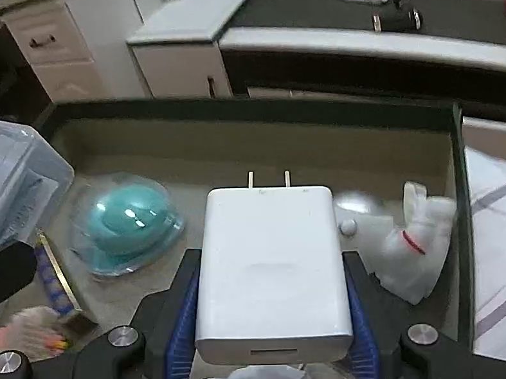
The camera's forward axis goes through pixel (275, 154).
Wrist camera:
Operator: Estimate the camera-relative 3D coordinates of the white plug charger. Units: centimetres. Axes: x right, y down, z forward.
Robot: [0.1, 2.8, 10.2]
